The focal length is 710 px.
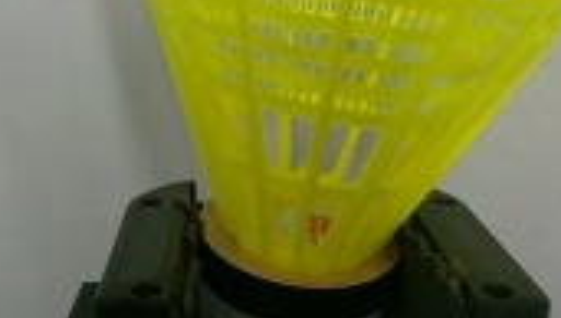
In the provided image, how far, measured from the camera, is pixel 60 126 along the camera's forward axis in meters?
0.136

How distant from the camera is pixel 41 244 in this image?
139mm

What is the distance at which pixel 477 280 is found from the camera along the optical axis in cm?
7.6

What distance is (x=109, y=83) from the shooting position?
134 millimetres

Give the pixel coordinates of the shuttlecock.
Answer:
(382,24)

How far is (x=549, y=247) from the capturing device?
0.127 m

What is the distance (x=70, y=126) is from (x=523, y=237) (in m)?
0.086

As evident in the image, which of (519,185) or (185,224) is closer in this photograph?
(185,224)

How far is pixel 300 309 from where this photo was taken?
81mm

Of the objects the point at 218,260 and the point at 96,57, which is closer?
the point at 218,260

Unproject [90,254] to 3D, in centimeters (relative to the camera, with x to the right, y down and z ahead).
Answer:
(-3.8, 1.9, 13.7)

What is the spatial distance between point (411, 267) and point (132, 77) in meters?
0.068

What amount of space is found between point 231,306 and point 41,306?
0.071 m

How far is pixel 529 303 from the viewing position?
0.072 m

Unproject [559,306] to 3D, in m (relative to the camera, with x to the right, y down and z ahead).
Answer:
(0.049, 0.026, 0.128)

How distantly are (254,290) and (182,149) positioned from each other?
0.057m

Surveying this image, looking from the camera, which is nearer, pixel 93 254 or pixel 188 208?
pixel 188 208

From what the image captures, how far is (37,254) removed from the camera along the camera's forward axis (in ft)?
0.455
